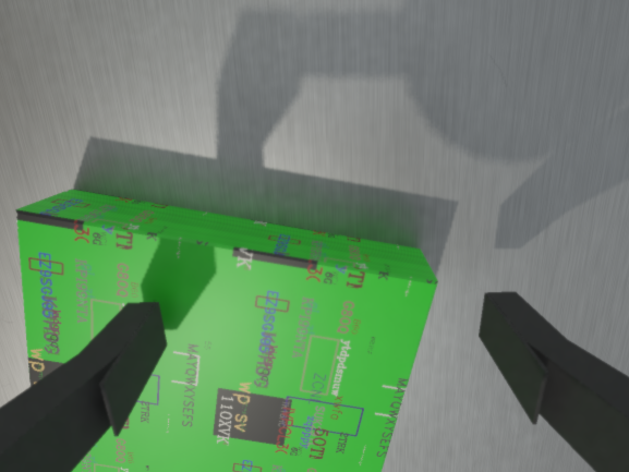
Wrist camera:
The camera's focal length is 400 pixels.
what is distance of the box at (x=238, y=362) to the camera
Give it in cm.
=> 13.0 cm
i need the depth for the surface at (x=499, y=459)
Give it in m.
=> 0.176 m
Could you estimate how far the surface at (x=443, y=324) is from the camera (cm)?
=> 15.4 cm
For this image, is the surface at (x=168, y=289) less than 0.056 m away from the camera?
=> No
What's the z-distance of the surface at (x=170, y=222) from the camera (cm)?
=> 12.6 cm
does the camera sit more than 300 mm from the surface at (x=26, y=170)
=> No
